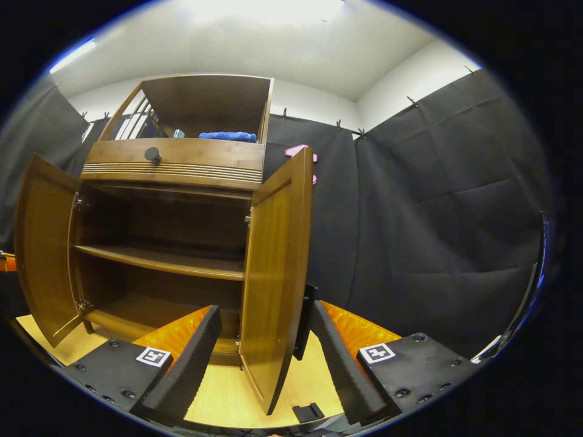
**Question:** How far are pixel (x=280, y=303) and pixel (x=359, y=307) from each other, in centimetres? Digits only.
**Answer:** 92.7

**Question:** Let me know the depth of pixel (x=313, y=217). I need it in centimetres. Digits only.
**Answer:** 106.2

**Question:** What distance separates pixel (x=178, y=189) from pixel (x=346, y=261), in centimetres? Digits only.
**Answer:** 94.1

